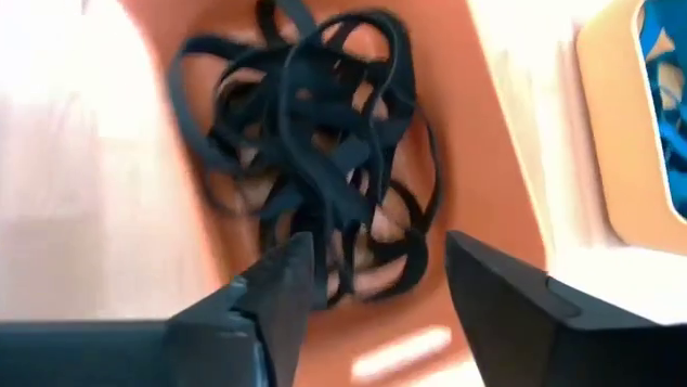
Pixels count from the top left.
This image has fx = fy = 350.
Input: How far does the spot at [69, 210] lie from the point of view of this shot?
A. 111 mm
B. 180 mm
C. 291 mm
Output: B. 180 mm
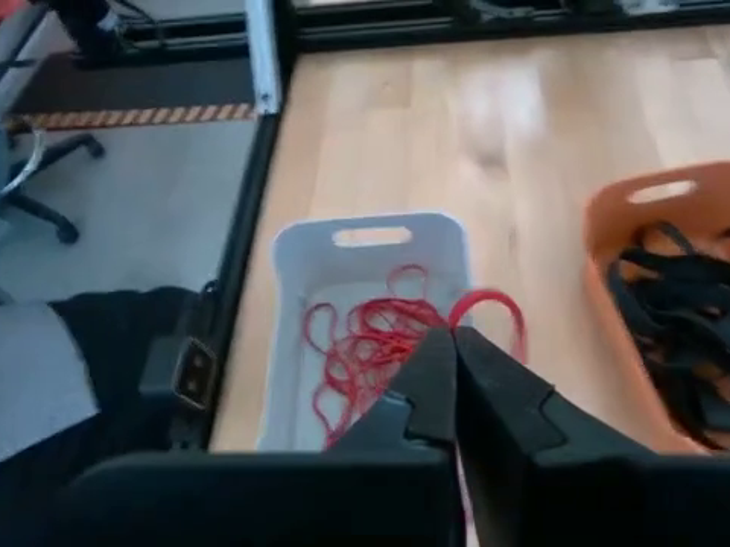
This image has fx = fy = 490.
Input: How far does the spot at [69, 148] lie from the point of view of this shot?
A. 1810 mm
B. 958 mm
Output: A. 1810 mm
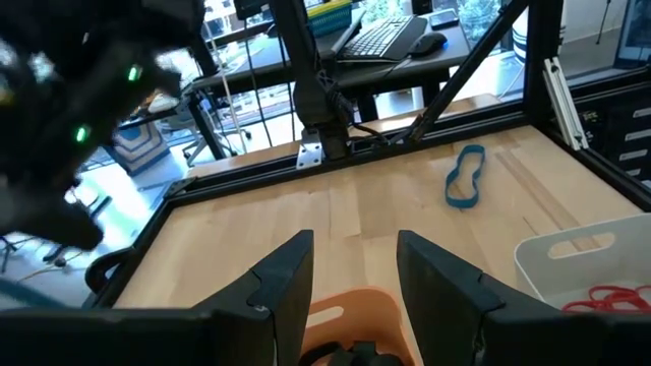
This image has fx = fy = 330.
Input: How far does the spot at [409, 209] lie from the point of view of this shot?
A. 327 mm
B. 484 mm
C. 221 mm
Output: B. 484 mm
